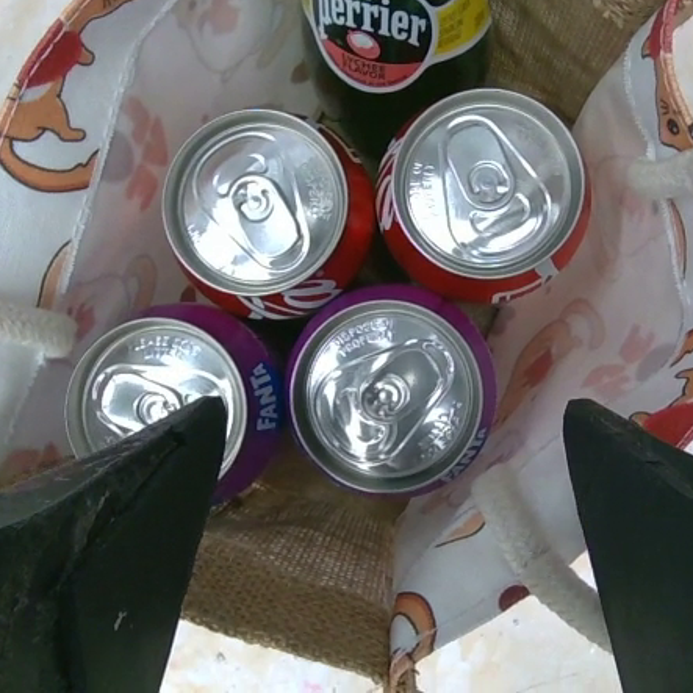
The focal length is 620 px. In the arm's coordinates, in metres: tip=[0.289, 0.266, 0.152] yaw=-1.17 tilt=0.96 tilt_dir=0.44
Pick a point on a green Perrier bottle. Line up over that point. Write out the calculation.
Green Perrier bottle: pixel (394, 13)
Going straight down, the gripper lands at: (400, 401)
Error right in the picture ≈ 0.000 m
Error up in the picture ≈ 0.104 m
Picture right, in the arm's axes = (cos(yaw), sin(yaw)) = (cos(-1.17), sin(-1.17)) = (0.390, -0.921)
Picture up, in the arm's axes = (-sin(yaw), cos(yaw)) = (0.921, 0.390)
Move = error right * picture right + error up * picture up = 0.000 * (0.390, -0.921) + 0.104 * (0.921, 0.390) = (0.096, 0.041) m
New position = tip + move = (0.289, 0.266) + (0.096, 0.041) = (0.385, 0.307) m
Distance to move = sqrt(0.096^2 + 0.041^2) = 0.104 m
Lined up before the move (within 0.02 m)? 0.104 >= 0.02, so no
